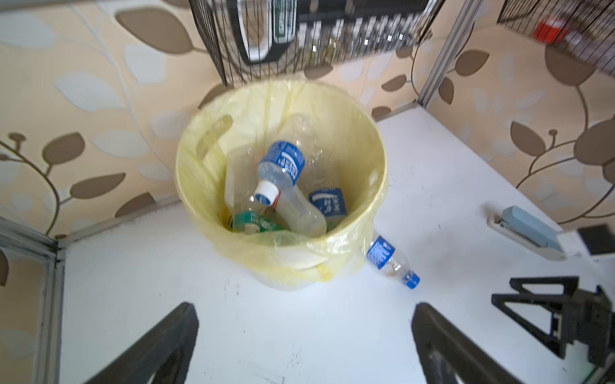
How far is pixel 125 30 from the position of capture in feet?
1.053

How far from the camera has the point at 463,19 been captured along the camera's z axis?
0.614 meters

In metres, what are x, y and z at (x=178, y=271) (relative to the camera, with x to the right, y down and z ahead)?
(-0.280, 0.161, 0.474)

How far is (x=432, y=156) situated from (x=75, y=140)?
0.837 metres

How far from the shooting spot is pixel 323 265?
0.255 meters

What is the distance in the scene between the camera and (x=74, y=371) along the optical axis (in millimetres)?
384

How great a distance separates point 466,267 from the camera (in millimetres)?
500

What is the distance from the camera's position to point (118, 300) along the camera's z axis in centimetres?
44.2

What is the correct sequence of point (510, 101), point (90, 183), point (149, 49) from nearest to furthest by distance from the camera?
point (149, 49)
point (90, 183)
point (510, 101)

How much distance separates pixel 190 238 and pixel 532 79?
3.025ft

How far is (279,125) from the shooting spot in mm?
400

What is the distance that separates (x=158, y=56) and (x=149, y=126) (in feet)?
0.433

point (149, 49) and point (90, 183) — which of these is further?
point (90, 183)

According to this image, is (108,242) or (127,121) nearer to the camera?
(127,121)

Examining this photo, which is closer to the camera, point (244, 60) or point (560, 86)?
point (244, 60)

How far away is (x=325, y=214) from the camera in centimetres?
34.9

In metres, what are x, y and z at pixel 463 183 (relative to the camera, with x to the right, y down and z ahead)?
(0.434, -0.021, 0.619)

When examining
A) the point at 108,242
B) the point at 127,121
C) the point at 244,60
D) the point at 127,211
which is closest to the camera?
the point at 244,60

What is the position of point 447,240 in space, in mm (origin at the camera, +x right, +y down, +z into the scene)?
(333, 109, 531)

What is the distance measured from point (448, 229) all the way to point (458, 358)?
0.564 m

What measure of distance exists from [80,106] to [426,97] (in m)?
0.924

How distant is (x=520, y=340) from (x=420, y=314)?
0.547 metres

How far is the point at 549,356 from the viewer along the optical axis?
0.421 m
